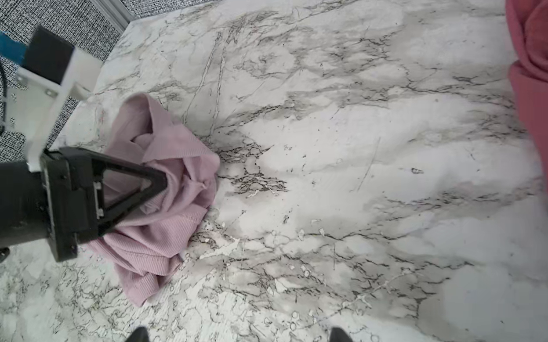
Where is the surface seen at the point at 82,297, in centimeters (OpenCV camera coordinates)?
(-23.7, 14.7, 33.7)

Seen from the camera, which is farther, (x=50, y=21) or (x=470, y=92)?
(x=50, y=21)

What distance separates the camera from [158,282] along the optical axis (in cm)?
30.4

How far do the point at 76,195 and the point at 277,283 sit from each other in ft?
0.56

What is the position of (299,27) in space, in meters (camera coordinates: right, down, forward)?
(0.030, -0.181, 0.408)

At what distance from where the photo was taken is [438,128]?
0.27 meters

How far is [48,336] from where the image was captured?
1.085 ft

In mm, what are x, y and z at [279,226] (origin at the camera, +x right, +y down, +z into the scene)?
(3, 50, 282)

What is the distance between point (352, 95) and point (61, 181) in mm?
271

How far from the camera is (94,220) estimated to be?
7.72 inches

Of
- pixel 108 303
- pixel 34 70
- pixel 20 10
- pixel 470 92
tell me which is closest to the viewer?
pixel 34 70

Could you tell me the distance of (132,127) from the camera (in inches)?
12.50

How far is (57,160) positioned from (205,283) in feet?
0.56

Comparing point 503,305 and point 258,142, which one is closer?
point 503,305

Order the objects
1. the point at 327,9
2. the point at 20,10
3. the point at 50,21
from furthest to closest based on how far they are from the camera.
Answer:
the point at 50,21 → the point at 20,10 → the point at 327,9

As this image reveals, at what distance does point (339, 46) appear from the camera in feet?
1.18

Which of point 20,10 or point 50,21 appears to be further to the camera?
point 50,21

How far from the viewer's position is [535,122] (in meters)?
0.21

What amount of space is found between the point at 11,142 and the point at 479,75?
2.541 feet

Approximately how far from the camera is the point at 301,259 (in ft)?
0.85

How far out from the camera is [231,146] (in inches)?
13.98

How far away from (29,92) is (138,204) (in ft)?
0.37

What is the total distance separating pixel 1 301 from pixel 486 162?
0.62 metres
